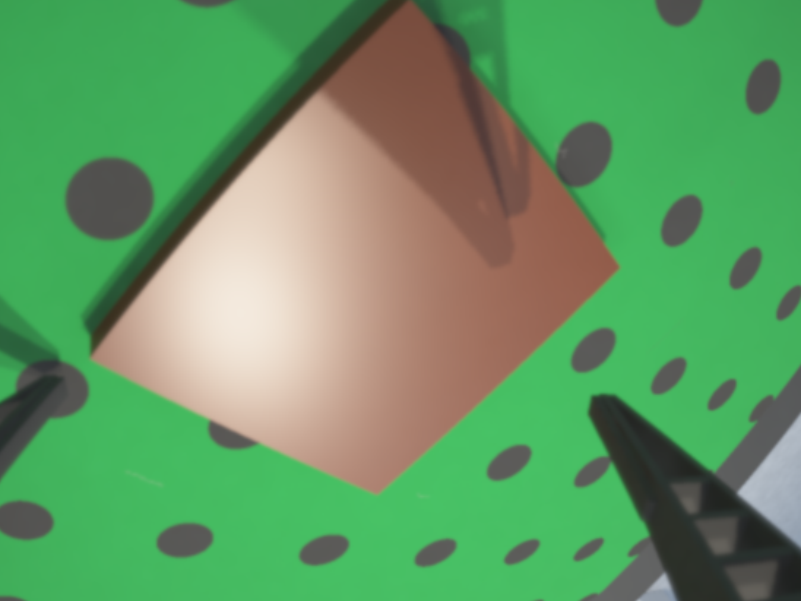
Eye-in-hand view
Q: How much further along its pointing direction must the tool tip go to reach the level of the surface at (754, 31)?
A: 4.8 cm
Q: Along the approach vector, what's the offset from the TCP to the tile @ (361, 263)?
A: 1.5 cm
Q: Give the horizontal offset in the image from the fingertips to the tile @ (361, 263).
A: Right by 0.7 cm
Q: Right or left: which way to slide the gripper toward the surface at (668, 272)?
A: Right
